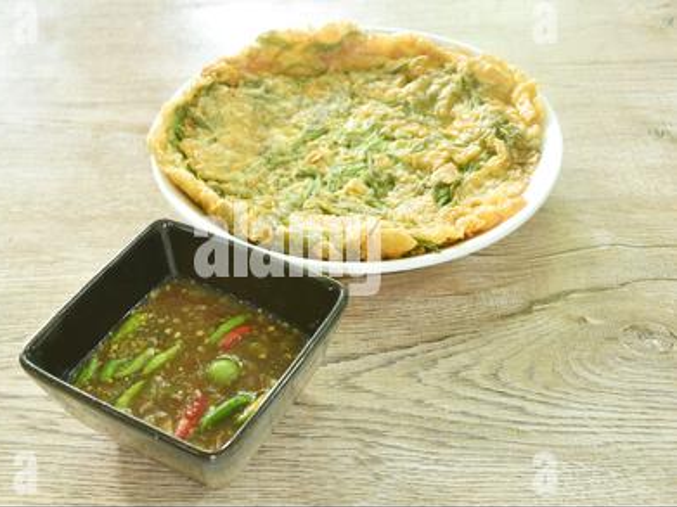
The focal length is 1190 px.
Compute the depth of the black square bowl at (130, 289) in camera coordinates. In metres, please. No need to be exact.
0.57 metres
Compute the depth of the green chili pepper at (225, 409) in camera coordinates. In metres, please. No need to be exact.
0.52 metres
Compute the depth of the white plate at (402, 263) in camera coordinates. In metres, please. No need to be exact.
0.58 metres
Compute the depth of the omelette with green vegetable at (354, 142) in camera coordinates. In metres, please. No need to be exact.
0.68 metres
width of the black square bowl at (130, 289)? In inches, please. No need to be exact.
5 inches
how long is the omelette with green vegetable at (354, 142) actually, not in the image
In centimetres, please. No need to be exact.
22 centimetres
